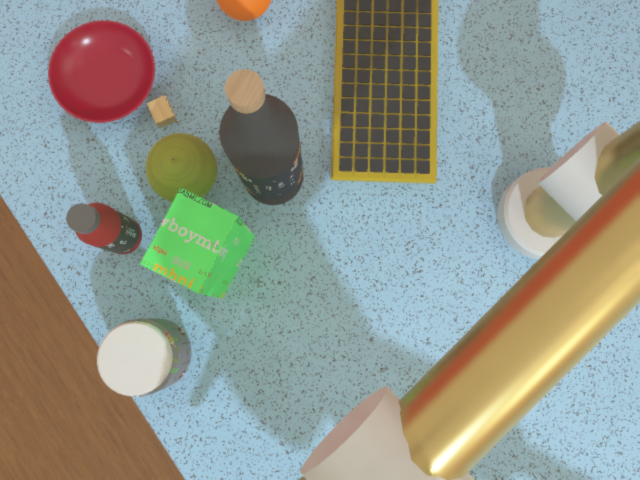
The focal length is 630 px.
Is distance camera to the box at (199, 245) smaller than 30 cm? (yes/no)

No

Distance of the bowl at (101, 71) from the lens in cm?

80.2 cm

depth from camera for the jar at (143, 356)
Report lengths in cm.

66.0 cm

